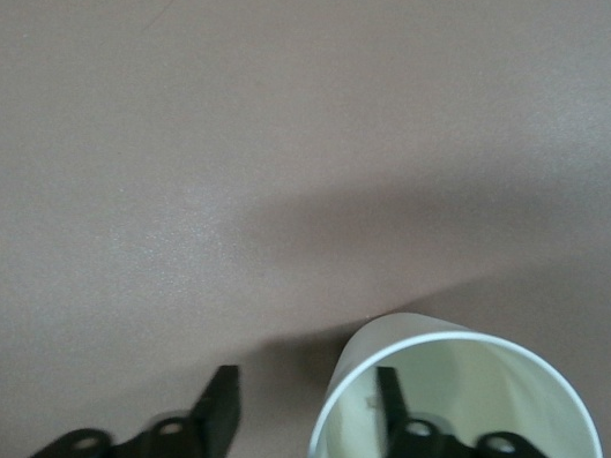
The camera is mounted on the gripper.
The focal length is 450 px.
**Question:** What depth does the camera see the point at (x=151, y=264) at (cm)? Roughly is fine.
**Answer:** About 20 cm

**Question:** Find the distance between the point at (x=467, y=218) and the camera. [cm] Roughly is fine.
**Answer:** About 19 cm

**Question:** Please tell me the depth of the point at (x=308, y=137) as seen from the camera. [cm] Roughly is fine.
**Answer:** About 20 cm

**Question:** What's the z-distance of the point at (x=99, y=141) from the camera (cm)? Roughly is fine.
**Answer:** About 20 cm

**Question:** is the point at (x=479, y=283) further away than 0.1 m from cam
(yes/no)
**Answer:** Yes

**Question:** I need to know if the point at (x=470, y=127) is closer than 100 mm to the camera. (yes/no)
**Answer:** No

